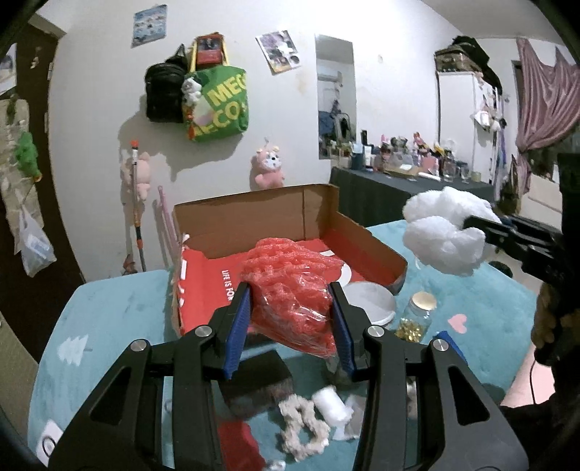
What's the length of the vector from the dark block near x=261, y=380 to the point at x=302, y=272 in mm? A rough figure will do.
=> 132 mm
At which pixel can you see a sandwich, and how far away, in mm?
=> I'd need a view that shows the sandwich, and this one doesn't.
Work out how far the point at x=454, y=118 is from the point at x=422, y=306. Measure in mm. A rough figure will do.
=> 2114 mm
